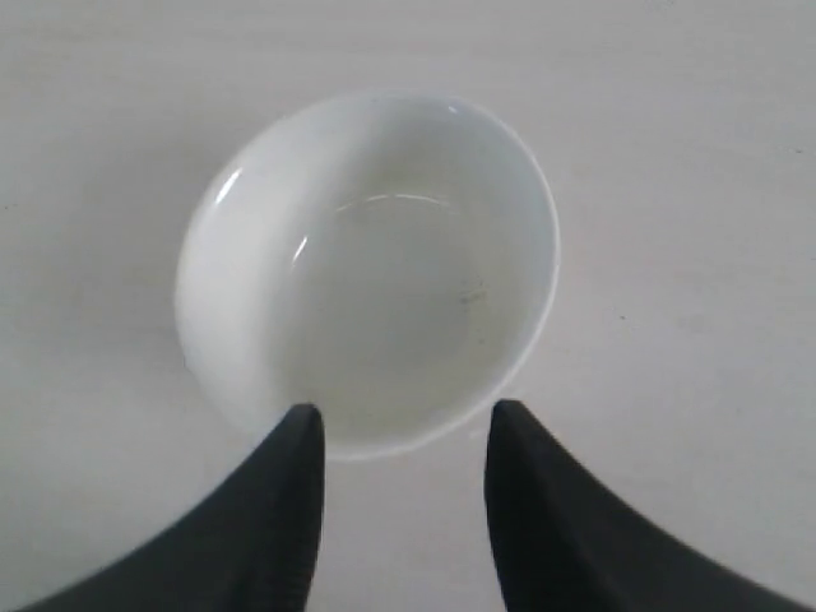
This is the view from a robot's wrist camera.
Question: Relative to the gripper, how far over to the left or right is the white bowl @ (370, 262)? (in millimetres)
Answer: 13 to the left

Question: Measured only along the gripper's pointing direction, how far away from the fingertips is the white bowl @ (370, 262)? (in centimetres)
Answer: 14.6

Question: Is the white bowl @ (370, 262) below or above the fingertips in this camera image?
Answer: above

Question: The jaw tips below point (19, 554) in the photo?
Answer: no

